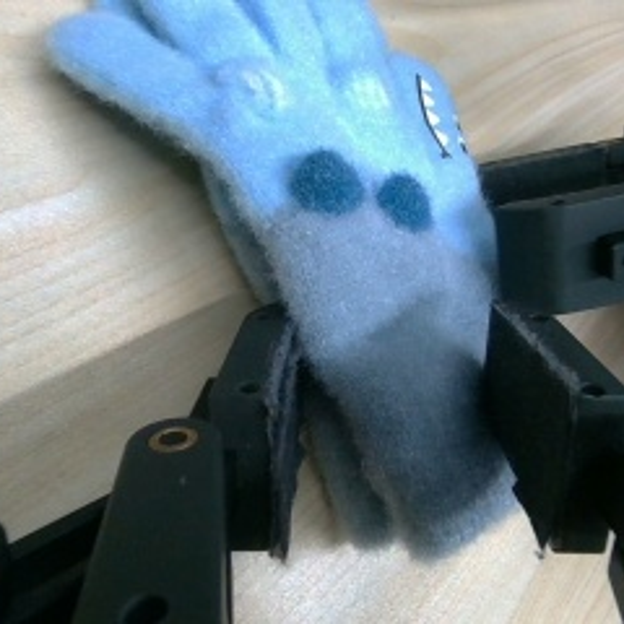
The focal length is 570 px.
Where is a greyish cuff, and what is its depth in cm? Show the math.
Location: (406, 417)
Endpoints: (350, 167), (449, 550)
Size in the image = √((449 − 350)² + (550 − 167)²) = 396 px
Real size ≈ 5.9 cm
Distance = focal length × real size ÷ size in the image = 570 × 5.9 ÷ 396 = 8.5 cm
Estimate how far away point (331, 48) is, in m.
0.108
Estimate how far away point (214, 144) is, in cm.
8.2
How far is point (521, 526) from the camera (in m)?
0.138
